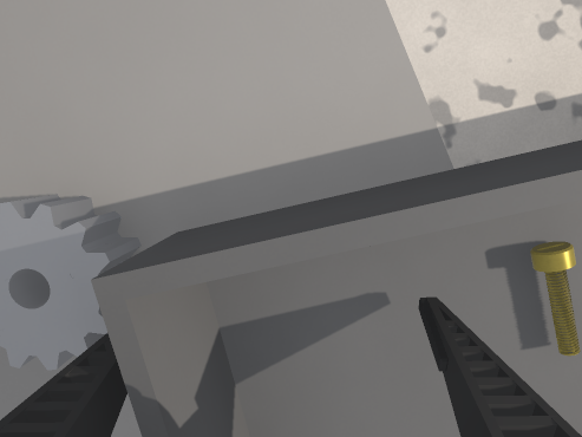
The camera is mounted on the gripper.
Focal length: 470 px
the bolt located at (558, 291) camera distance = 13 centimeters
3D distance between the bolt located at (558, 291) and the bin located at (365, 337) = 6 centimeters
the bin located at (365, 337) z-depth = 15 centimeters
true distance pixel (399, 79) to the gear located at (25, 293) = 12 centimeters
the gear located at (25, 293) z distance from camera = 14 centimeters
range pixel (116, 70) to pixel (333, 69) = 6 centimeters
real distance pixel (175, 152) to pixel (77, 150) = 3 centimeters
